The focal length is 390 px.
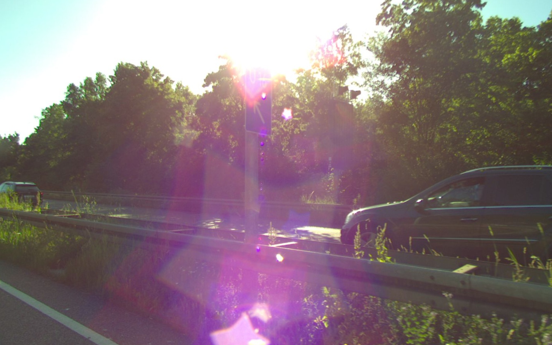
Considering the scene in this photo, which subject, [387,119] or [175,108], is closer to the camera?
[175,108]

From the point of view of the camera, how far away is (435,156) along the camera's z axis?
17.2m

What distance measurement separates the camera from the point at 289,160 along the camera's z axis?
21.5m

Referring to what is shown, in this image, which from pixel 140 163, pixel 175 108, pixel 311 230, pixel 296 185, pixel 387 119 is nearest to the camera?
pixel 311 230

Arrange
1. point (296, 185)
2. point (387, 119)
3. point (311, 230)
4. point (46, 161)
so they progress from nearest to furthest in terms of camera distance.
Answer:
point (311, 230)
point (296, 185)
point (387, 119)
point (46, 161)

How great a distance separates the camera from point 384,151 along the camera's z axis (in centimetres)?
4953

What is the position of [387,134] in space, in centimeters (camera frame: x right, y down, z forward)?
(1418, -469, 5034)

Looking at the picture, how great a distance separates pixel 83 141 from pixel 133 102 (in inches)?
1096

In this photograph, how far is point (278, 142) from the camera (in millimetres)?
23288

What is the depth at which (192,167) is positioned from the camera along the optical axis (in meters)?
25.6

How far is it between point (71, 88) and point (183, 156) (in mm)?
64720

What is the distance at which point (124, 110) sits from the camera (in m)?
33.5

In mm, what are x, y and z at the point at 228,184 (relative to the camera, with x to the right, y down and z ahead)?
(-3075, 748, 24409)

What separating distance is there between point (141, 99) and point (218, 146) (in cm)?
1229

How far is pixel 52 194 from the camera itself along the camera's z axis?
2003 cm

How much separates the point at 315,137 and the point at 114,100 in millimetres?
18581

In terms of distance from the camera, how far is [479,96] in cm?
1814

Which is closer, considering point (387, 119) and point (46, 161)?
point (387, 119)

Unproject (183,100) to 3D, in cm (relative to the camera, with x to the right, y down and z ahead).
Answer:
(-868, -651, 3557)

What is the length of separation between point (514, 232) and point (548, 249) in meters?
0.43

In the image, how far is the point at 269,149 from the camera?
23270mm

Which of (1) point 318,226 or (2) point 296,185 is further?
(2) point 296,185

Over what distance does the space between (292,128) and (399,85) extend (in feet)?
29.1
